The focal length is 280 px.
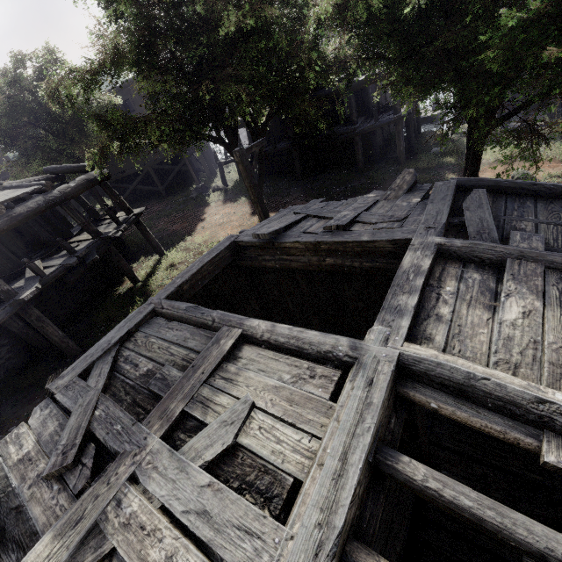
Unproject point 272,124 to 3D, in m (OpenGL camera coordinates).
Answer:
(-0.64, 11.95, -21.42)

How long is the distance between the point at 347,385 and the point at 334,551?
1292 millimetres

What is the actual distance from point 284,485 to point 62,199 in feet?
44.6

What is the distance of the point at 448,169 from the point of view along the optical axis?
1497cm

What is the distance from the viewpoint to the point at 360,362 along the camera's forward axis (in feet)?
10.2

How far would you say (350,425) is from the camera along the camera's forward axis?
260cm

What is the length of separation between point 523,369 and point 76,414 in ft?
17.9

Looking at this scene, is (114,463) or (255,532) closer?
(255,532)

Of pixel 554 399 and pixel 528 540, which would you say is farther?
pixel 554 399

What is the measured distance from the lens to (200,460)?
2.83 meters

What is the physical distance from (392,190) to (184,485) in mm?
7044

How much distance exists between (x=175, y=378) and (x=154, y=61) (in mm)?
11471

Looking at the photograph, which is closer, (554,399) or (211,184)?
(554,399)

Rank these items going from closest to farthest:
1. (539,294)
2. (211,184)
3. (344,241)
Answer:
(539,294)
(344,241)
(211,184)

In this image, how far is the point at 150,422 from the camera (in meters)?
3.38

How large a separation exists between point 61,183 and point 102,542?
53.6 ft

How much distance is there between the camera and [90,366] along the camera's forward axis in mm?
4770

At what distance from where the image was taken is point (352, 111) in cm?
1670

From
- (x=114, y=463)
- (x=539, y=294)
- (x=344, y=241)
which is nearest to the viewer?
(x=114, y=463)

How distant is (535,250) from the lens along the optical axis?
12.3 feet

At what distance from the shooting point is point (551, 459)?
91.5 inches

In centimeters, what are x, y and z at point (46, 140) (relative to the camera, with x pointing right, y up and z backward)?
(-1631, 973, -1952)

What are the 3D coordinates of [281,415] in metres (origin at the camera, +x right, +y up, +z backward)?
(0.00, -1.45, -3.02)
